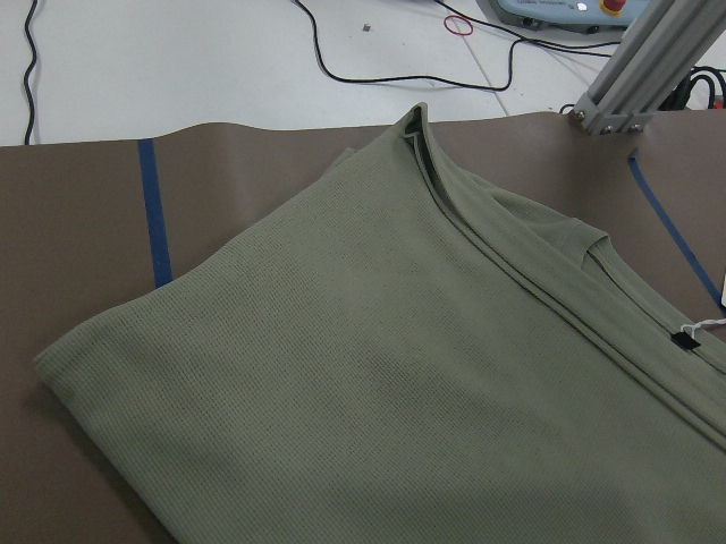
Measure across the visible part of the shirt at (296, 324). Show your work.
Real size ≈ 39.6 cm
Endpoints: (81, 324), (678, 324)
Size in the image = 678 - 81 = 597 px
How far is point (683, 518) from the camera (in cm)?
30.7
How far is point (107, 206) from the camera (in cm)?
33.5
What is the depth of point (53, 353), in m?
0.278
